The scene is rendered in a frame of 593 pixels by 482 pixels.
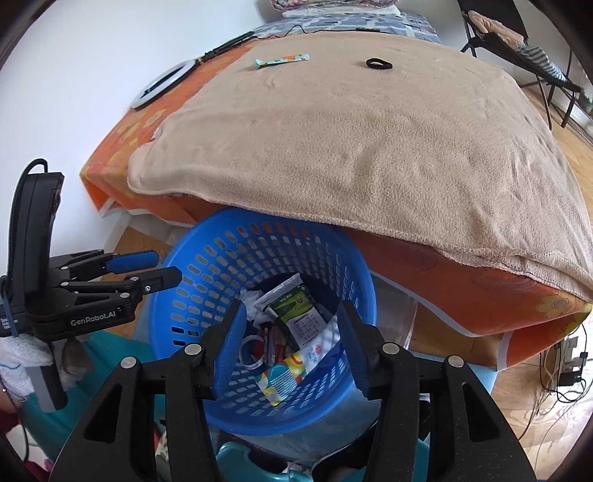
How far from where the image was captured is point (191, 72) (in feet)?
1.581

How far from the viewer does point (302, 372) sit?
25.3 centimetres

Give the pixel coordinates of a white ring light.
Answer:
(162, 83)

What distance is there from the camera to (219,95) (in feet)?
0.977

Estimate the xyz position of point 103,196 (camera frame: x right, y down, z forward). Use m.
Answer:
(-0.652, -0.173, 0.578)

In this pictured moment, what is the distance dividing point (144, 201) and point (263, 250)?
0.290 meters

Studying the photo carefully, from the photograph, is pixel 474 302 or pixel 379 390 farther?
pixel 474 302

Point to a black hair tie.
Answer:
(378, 63)

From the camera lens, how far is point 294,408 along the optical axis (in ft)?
0.597

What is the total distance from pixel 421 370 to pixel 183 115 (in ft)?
1.355

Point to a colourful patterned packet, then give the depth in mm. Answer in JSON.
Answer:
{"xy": [284, 375], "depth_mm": 236}

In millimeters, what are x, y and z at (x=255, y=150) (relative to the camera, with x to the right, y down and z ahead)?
(-36, -96, 211)

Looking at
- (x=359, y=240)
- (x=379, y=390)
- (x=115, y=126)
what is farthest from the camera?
(x=115, y=126)

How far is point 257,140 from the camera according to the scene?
0.714ft

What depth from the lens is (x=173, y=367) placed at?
0.064 m

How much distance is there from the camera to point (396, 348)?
73 millimetres

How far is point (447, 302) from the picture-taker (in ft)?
0.769

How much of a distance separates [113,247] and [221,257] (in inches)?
27.75

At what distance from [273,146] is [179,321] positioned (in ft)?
0.789

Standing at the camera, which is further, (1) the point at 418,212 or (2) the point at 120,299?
(1) the point at 418,212
